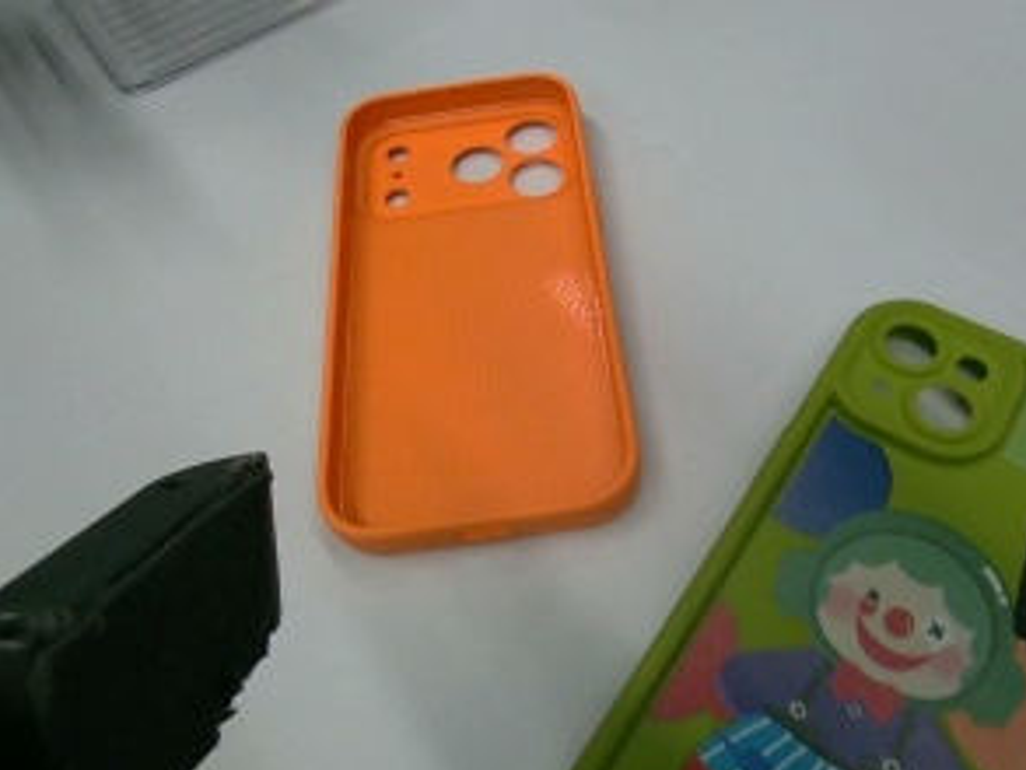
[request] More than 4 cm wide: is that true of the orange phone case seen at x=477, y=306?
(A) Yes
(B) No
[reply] (A) Yes
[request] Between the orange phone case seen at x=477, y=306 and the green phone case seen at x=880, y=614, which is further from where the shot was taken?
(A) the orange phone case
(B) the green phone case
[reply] (A) the orange phone case
